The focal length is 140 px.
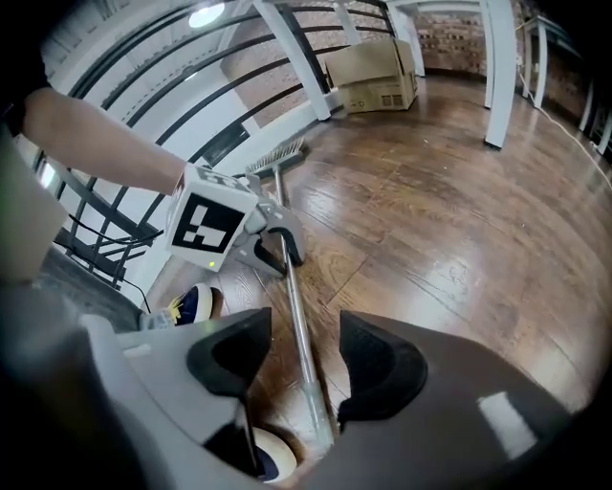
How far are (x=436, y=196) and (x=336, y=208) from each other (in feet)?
0.620

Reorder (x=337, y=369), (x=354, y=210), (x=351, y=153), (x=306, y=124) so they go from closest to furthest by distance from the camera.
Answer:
(x=337, y=369) → (x=354, y=210) → (x=351, y=153) → (x=306, y=124)

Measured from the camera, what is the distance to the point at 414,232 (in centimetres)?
18.9

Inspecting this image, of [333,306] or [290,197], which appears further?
[290,197]

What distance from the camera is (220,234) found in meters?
0.150

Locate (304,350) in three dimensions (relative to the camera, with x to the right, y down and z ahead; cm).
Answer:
(-0.2, 15.1, 17.1)

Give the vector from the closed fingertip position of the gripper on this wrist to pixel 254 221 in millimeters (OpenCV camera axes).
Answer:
(-59, -78, 72)

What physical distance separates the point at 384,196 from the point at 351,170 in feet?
0.409

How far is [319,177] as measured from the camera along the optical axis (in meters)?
0.363

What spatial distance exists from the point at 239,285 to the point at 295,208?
8.71 inches

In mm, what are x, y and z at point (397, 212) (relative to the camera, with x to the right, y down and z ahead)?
(153, -47, 218)

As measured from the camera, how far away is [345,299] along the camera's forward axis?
19.0cm

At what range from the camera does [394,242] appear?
0.197m

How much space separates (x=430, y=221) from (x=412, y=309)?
137 millimetres

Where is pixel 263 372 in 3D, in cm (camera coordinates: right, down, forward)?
(-6.9, 21.3, 18.1)

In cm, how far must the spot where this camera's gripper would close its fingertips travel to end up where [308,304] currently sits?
11.3

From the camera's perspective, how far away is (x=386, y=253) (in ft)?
0.640

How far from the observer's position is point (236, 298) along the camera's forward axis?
285 millimetres

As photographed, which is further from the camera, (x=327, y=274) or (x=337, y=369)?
(x=327, y=274)

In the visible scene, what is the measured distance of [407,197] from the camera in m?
0.222

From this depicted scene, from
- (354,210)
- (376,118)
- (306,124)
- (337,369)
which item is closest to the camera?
(337,369)

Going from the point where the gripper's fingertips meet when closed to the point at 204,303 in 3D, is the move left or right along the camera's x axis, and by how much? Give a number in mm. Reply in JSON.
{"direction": "left", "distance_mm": 233}

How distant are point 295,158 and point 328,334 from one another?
0.513 m

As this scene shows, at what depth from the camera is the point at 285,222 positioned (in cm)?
20.8

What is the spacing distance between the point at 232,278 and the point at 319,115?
0.832m

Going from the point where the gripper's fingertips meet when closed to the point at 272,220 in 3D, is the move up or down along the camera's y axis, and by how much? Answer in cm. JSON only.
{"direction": "up", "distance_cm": 8.2}

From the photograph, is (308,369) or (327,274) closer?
(308,369)
